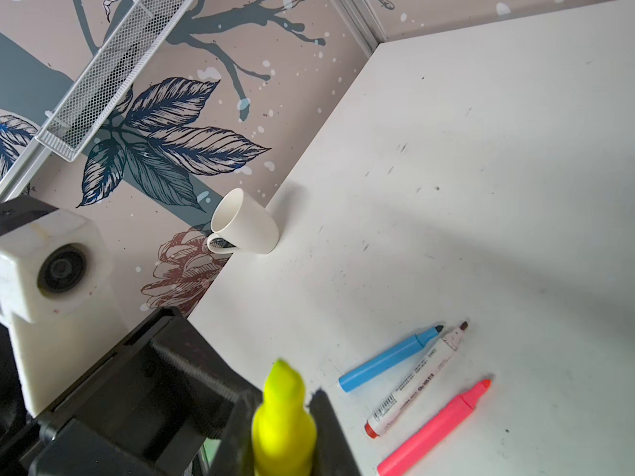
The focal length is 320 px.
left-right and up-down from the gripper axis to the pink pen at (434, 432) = right: 0.125 m, then down: 0.175 m
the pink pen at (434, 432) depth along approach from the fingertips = 0.105 m
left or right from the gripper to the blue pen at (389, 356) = right
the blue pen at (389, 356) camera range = 0.322 m
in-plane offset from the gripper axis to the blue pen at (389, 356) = right: 0.105 m, then down: 0.166 m
